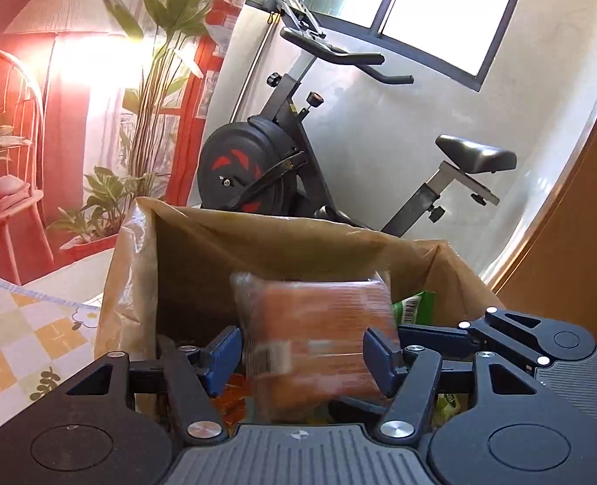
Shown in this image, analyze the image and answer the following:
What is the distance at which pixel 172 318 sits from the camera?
0.262m

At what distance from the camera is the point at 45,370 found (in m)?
0.265

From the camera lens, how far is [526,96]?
83.6 cm

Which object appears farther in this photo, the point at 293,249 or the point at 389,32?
the point at 389,32

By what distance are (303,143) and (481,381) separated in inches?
41.20

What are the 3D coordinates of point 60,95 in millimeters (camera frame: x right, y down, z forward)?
(-480, -303, 482)

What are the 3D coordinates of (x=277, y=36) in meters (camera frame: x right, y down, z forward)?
(-0.094, -0.914, 1.243)

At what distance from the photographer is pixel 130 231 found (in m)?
0.194

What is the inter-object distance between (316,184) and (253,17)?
794mm

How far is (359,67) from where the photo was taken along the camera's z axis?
105.3 cm

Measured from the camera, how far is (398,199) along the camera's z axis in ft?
3.960

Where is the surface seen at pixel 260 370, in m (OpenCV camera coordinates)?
(-0.020, 0.066, 0.159)

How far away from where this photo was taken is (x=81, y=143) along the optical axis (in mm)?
597

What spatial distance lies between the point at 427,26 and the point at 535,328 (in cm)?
136.3

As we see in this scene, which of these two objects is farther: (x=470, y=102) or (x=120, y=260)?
(x=470, y=102)

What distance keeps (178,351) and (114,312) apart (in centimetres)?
7.2

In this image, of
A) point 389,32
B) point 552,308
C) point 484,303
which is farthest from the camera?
point 389,32

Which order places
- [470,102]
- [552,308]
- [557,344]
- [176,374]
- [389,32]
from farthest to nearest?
[389,32], [470,102], [552,308], [557,344], [176,374]

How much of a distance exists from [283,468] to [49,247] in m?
0.857

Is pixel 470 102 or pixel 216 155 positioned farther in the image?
pixel 216 155

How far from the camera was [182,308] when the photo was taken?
26.0 cm

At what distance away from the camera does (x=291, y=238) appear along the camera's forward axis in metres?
0.268

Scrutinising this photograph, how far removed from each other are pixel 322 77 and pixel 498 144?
73.4 cm
